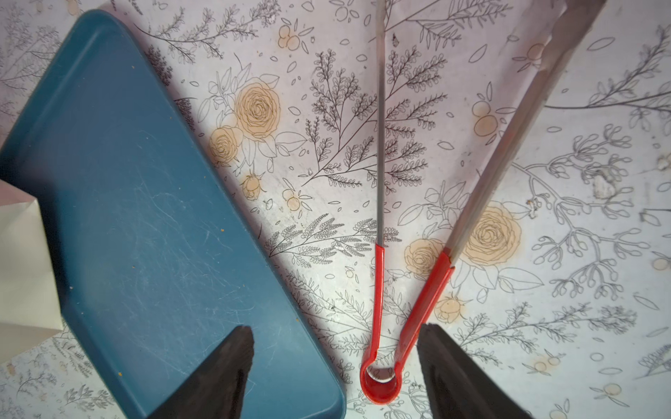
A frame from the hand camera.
range to the point at x=129, y=226 ... 23 centimeters
spatial distance the point at x=384, y=128 to the point at x=114, y=168 ... 25 centimeters
distance between the point at x=329, y=48 and the point at x=485, y=93 ... 10 centimeters
the point at x=348, y=259 distance from lens ... 19 centimeters
the point at x=485, y=93 camera range ... 15 centimeters
the point at x=384, y=128 vs the point at x=317, y=242 closest ... the point at x=384, y=128
